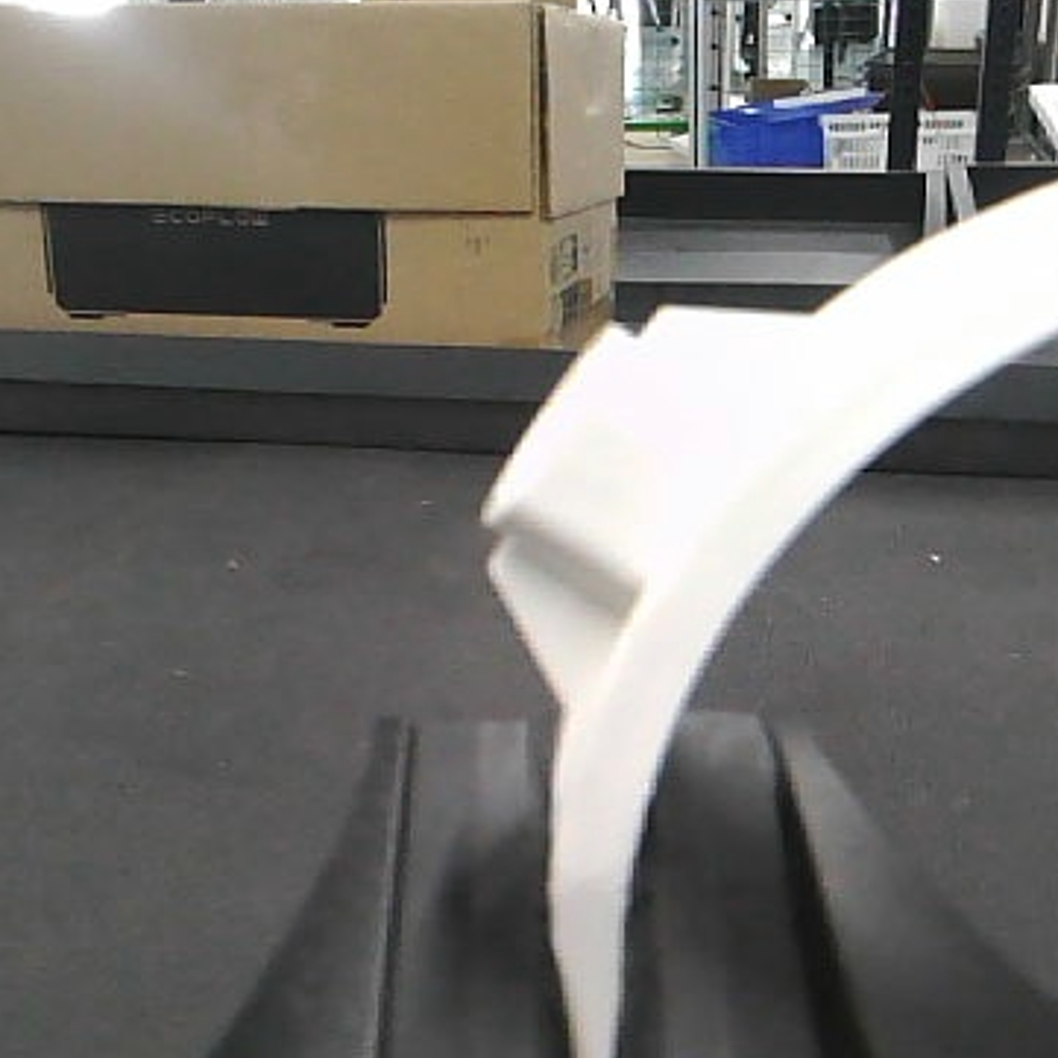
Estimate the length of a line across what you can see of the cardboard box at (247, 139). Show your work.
Physical size ≈ 21.6 cm
Opposite edges: (247, 4), (247, 335)
Size in the image = 335 − 4 = 331 px
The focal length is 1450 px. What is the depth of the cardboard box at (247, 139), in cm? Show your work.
Depth = focal length × physical size / size in the image = 1450 × 21.6 / 331 = 94.6 cm
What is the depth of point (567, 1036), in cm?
7.8
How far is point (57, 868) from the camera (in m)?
0.598
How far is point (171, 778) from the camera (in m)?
0.652
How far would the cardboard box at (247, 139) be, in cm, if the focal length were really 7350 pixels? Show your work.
Depth = focal length × physical size / size in the image = 7350 × 21.6 / 331 = 479.6 cm
